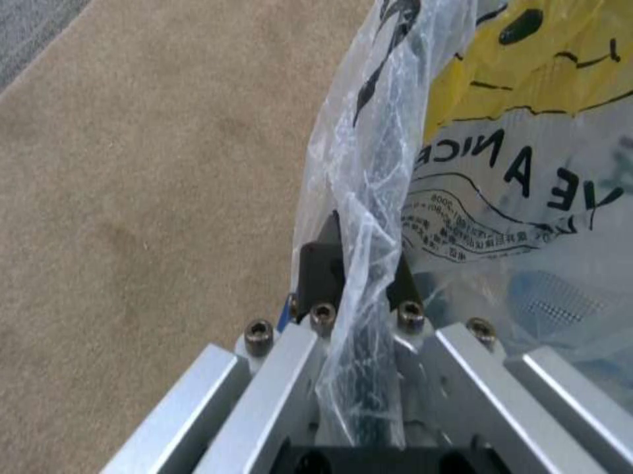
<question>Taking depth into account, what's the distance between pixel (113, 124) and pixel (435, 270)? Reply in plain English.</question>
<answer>The straight-line distance between pixel (113, 124) and pixel (435, 270) is 48.7 centimeters.</answer>
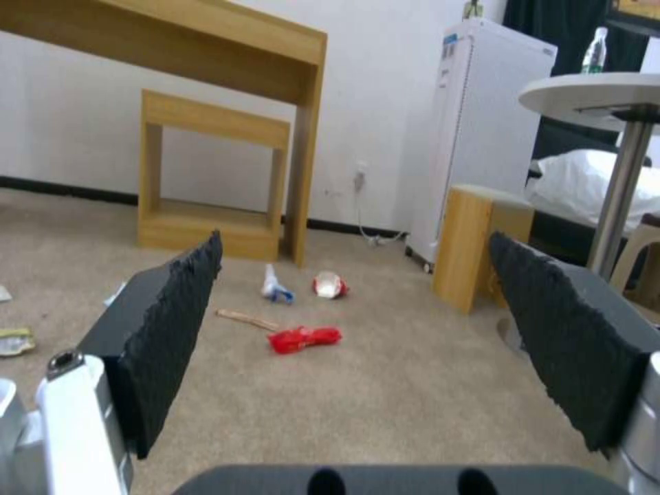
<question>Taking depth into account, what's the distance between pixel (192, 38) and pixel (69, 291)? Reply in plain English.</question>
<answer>The straight-line distance between pixel (192, 38) and pixel (69, 291) is 98.1 centimeters.</answer>
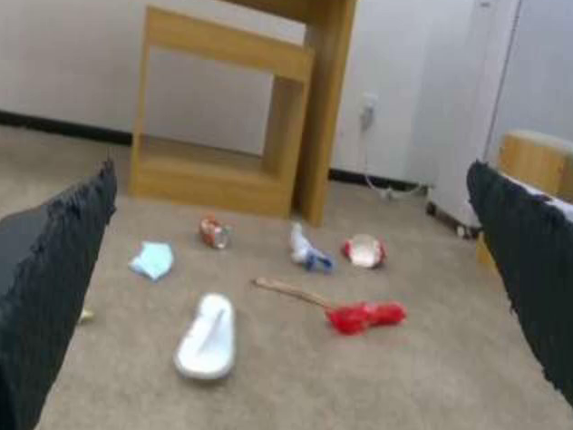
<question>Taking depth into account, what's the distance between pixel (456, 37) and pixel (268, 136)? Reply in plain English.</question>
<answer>The straight-line distance between pixel (456, 37) and pixel (268, 136) is 123.6 centimeters.</answer>
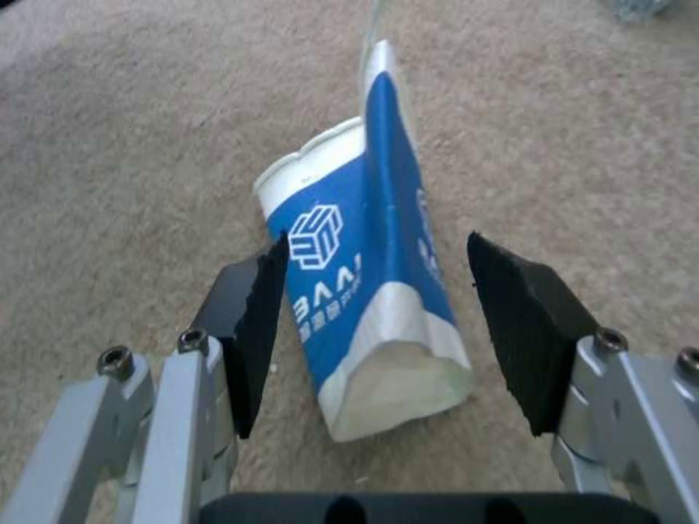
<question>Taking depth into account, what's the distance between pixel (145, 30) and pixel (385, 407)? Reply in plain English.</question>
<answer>The straight-line distance between pixel (145, 30) and pixel (385, 407) is 33.5 centimeters.</answer>
